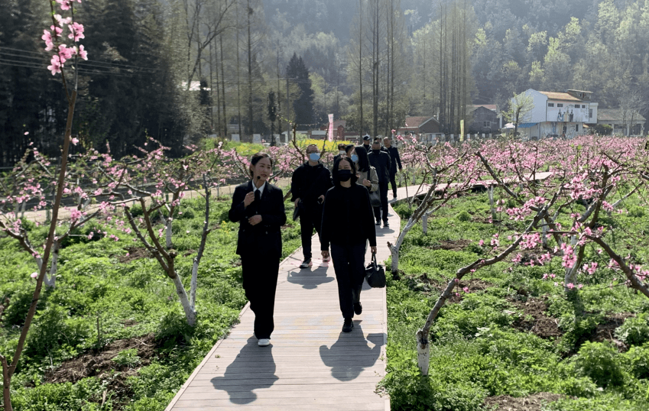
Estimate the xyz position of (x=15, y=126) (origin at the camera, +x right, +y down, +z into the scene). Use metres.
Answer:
(-14.02, -3.57, 25.17)

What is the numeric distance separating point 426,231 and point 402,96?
50.8 meters

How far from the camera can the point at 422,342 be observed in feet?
15.0

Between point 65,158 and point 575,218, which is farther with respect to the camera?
point 575,218

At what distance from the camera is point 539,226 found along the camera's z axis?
4941 mm

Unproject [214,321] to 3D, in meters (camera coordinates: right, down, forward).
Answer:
(-1.29, 1.36, 6.50)

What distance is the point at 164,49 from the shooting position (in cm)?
3459

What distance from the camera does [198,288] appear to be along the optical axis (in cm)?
841

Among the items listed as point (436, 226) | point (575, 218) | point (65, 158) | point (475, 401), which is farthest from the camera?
point (436, 226)

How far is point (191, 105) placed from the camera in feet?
125

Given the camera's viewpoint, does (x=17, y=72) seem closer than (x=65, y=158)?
No

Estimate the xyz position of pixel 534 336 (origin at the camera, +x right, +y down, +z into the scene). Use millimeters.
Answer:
(2287, 1426, 6043)

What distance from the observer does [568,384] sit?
481 centimetres

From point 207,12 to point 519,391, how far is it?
49.5 m

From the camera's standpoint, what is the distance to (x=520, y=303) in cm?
745

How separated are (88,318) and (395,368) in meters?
4.49

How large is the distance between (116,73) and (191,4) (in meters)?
20.8

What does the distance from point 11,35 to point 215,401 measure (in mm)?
26543

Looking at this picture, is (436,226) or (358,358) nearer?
(358,358)

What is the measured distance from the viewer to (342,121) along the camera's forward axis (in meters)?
79.1

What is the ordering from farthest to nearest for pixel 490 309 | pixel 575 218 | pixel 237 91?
1. pixel 237 91
2. pixel 490 309
3. pixel 575 218

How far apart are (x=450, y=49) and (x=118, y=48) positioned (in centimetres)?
4711

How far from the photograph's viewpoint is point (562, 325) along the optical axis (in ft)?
20.9
